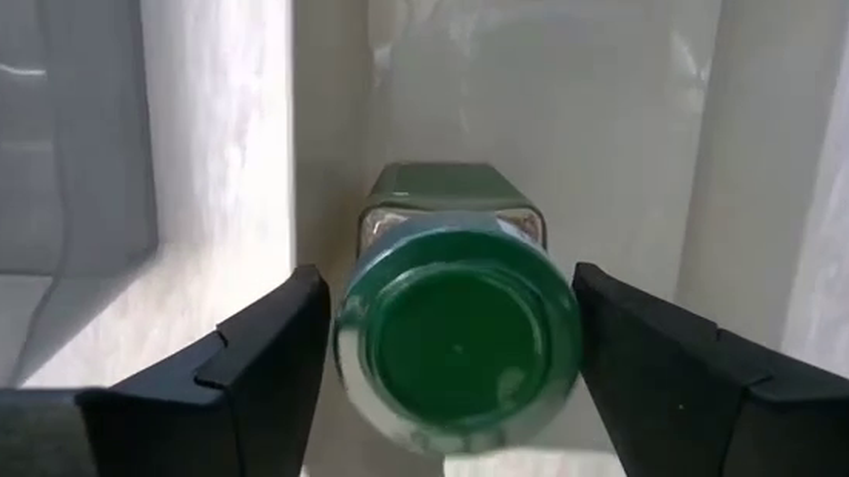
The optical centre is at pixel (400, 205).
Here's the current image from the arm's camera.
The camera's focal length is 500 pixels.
Q: Tell me the coordinates of the green-lidded jar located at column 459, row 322 in the camera's frame of reference, where the axes are x right, y forward, z up, in inches.
A: (0.4, 3.2, -0.7)
